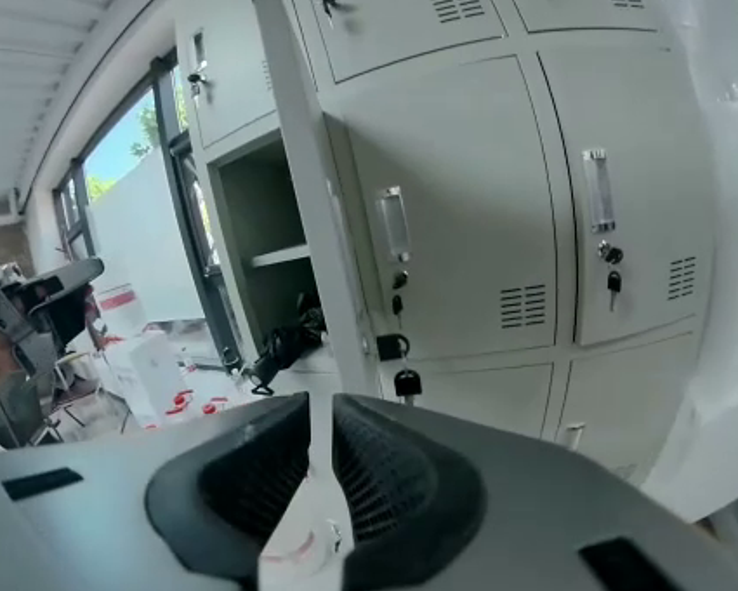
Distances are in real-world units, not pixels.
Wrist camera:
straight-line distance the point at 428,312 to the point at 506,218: 184 millimetres
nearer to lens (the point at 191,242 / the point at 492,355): the point at 492,355
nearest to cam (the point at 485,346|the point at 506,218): the point at 506,218
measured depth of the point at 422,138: 345 millimetres
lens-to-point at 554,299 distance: 384 millimetres
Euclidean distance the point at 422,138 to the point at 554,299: 315 millimetres
